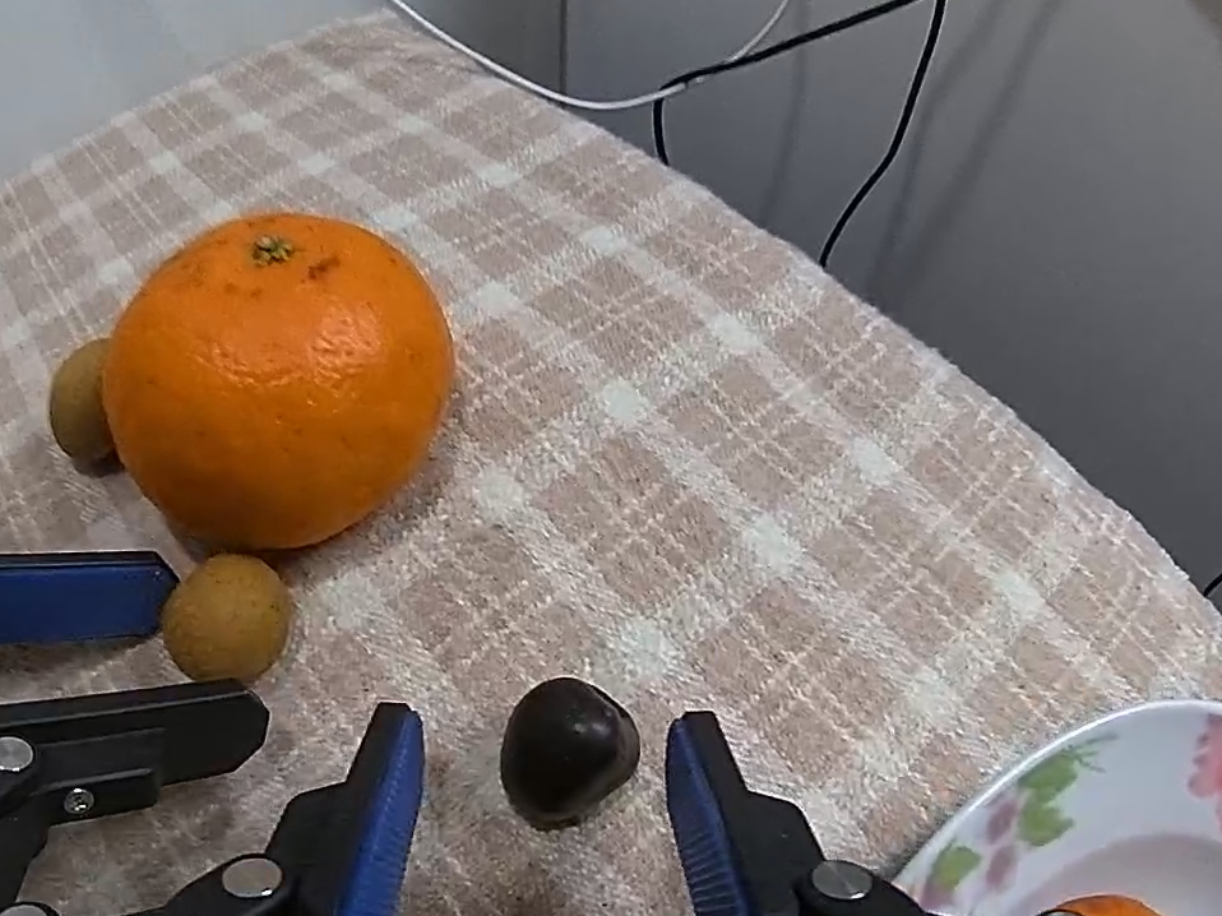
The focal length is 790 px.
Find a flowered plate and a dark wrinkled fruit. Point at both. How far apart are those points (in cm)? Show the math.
Flowered plate: at (1065, 817), depth ≈ 10.9 cm
Dark wrinkled fruit: at (569, 741), depth ≈ 12.5 cm
Gap in the image plane ≈ 8.9 cm
Depth gap = 12.5 - 10.9 = 1.6 cm
Total distance = sqrt(gap in the image plane^2 + depth gap^2) = sqrt(8.9^2 + 1.6^2) = 9.0 cm
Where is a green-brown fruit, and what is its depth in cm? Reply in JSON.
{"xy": [228, 615], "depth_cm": 13.8}
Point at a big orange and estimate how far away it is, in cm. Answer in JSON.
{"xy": [278, 368], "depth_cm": 13.0}
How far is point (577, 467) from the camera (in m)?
0.176
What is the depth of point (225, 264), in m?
0.136
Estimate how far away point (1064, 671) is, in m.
0.150
